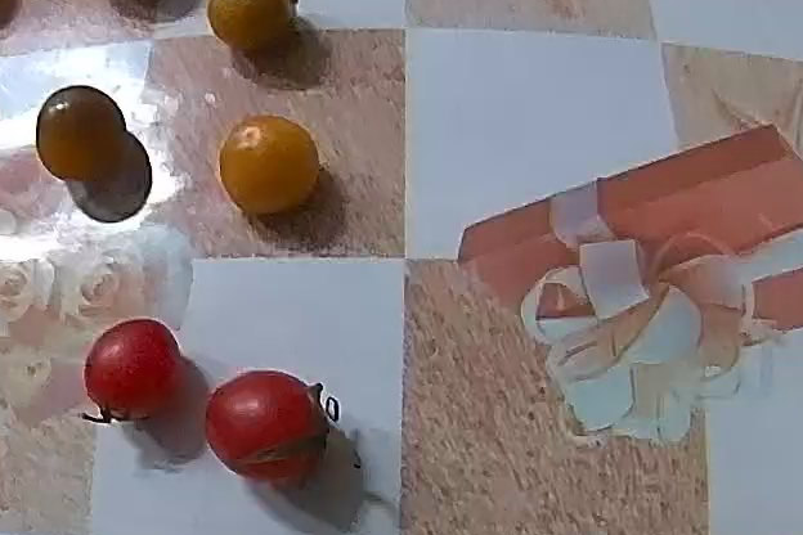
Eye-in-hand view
Q: Is the red cherry tomato @ (x=135, y=364) under 5 cm across?
A: yep
Q: Which direction must the red cherry tomato @ (x=135, y=364) be moved, horizontally, to be centred in the photograph?
A: right
